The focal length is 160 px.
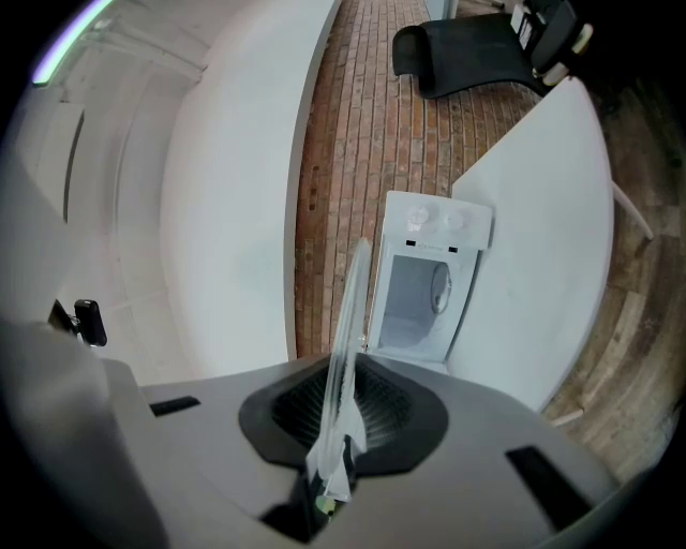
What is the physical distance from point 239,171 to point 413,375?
3.244 feet

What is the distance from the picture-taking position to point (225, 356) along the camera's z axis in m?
1.03

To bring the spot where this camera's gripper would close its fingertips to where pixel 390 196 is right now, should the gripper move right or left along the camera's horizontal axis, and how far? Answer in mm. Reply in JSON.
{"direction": "right", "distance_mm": 104}

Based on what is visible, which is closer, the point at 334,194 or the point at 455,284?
the point at 455,284

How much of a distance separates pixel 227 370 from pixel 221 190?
139.6cm

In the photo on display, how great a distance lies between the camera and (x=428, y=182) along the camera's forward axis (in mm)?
578

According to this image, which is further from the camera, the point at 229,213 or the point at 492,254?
the point at 229,213

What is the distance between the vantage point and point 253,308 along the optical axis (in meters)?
0.80

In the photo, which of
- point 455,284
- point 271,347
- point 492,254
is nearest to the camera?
point 492,254

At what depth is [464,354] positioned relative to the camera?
0.33 meters

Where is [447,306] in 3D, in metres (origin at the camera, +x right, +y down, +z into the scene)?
(0.274, 0.091, 0.386)

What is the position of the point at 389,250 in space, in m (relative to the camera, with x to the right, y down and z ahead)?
(0.105, -0.052, 0.373)

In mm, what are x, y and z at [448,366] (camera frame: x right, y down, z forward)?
(296, 269, 379)

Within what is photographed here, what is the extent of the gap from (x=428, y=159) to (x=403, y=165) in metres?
0.11

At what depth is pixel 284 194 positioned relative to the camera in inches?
24.36

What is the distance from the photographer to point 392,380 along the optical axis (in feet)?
0.22

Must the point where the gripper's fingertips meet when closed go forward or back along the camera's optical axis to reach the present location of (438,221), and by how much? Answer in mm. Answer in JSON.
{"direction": "forward", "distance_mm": 200}

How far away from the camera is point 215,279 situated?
850mm

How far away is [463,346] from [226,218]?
44.27 inches

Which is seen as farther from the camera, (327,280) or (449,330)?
(327,280)

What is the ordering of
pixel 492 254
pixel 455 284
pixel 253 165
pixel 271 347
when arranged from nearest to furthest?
pixel 492 254, pixel 455 284, pixel 253 165, pixel 271 347

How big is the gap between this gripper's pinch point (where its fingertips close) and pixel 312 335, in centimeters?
87.2

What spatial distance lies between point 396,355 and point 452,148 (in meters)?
0.83

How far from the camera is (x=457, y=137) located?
491 mm

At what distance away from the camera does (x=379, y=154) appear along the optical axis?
1.977 ft

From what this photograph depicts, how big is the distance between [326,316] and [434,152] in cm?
93.3

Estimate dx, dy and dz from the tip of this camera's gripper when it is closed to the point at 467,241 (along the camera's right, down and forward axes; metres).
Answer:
(0.276, -0.120, 0.196)
